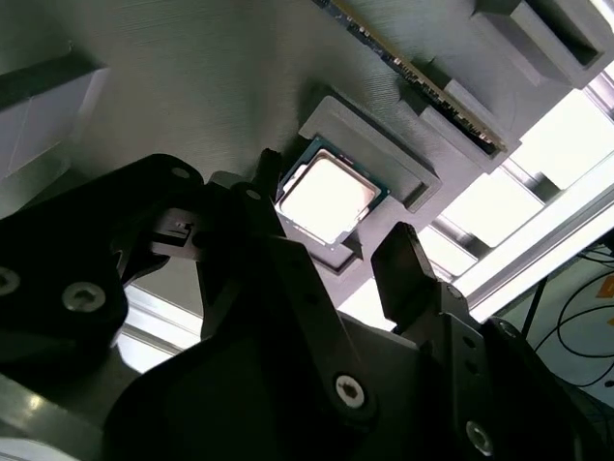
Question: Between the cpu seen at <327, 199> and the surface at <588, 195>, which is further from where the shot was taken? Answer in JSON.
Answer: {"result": "surface at <588, 195>"}

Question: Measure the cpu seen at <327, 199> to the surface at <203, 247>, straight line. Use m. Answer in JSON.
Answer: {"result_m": 0.059}

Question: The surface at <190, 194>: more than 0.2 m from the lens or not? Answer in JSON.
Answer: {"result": false}

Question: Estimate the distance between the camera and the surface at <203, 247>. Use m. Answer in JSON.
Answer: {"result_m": 0.107}

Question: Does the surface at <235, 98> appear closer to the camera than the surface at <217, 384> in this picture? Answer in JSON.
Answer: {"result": false}

